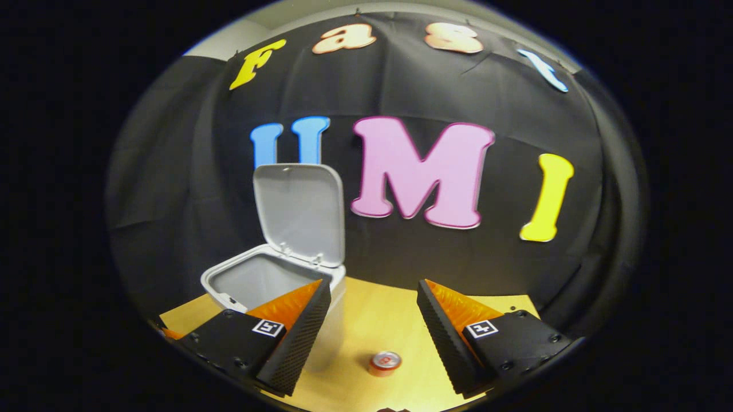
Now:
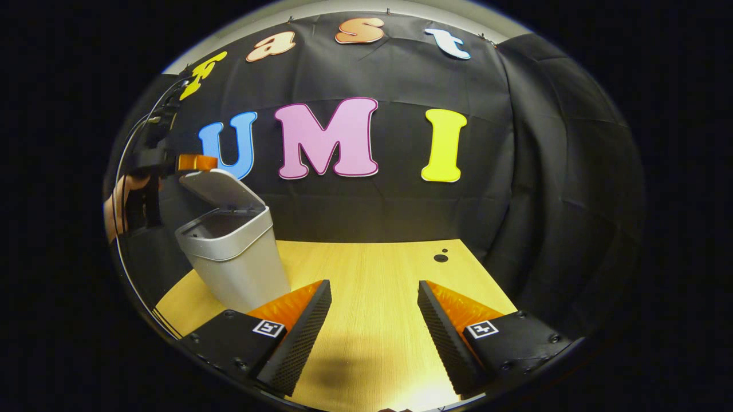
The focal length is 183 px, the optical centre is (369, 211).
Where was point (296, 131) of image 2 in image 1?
[384, 155]
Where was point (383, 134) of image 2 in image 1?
[494, 179]
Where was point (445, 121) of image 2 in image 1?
[556, 169]
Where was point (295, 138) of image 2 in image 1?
[381, 165]
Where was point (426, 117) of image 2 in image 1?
[539, 162]
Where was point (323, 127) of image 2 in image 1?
[421, 156]
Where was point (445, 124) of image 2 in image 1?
[556, 174]
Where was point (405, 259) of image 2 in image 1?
hidden
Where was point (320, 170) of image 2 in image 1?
[408, 213]
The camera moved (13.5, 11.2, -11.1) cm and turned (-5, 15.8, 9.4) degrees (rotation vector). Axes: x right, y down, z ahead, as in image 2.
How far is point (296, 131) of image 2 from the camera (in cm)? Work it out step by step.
In image 1: (384, 155)
Lens distortion: too large to triangulate
Estimated depth: about 52.1 cm
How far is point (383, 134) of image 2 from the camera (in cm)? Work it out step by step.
In image 1: (494, 179)
Lens distortion: too large to triangulate
Estimated depth: about 54.6 cm
